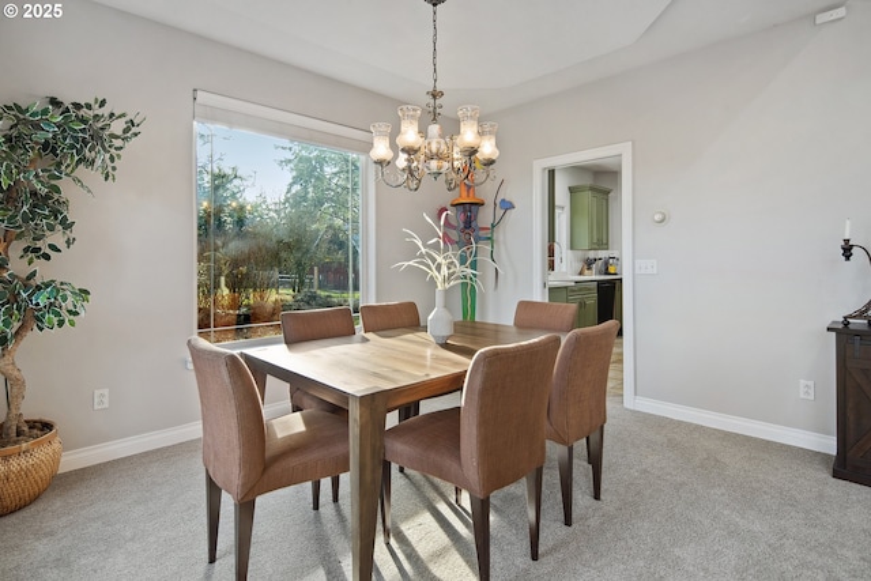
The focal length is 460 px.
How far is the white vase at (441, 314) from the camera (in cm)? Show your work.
Opposite edges: (440, 288), (439, 344)
Real size ~ 29.2 cm
Apparent size = sqrt((440 - 439)**2 + (344 - 288)**2) = 56 px
Depth = focal length * real size / apparent size = 460 * 29.2 / 56 = 239.9 cm
